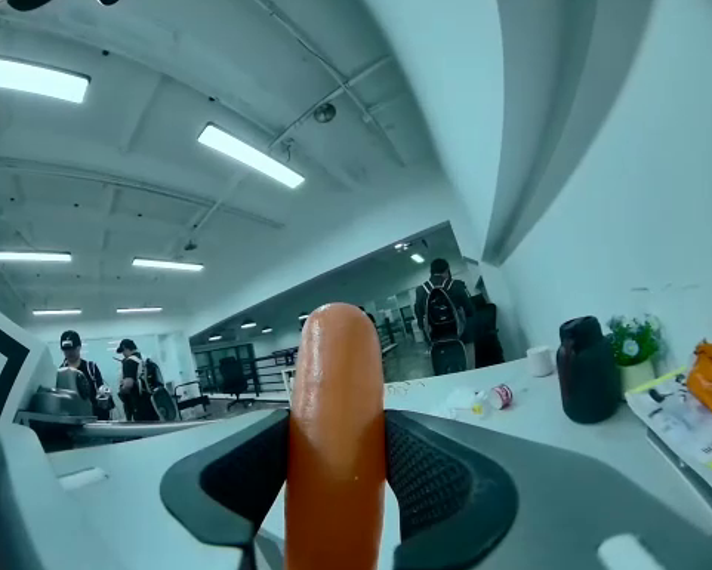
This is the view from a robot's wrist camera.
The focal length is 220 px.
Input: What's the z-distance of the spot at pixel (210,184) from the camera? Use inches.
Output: About 94.3 inches.
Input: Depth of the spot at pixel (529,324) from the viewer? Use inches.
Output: 61.6 inches.
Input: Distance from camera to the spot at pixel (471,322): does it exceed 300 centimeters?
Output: nope
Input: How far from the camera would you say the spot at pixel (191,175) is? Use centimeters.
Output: Around 214.5 centimeters.
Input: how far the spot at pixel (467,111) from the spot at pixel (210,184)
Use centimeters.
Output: Just about 289.3 centimeters.
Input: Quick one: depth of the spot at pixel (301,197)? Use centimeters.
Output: Roughly 323.9 centimeters.
